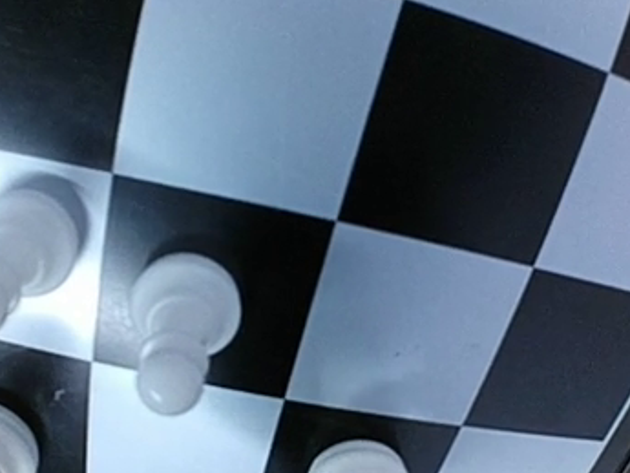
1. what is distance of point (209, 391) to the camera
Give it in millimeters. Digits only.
96
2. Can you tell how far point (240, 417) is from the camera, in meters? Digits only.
0.098
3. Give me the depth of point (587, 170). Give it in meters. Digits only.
0.085
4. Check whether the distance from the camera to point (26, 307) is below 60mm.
no
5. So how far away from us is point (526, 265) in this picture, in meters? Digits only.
0.090
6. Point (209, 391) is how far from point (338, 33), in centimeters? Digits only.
5.8
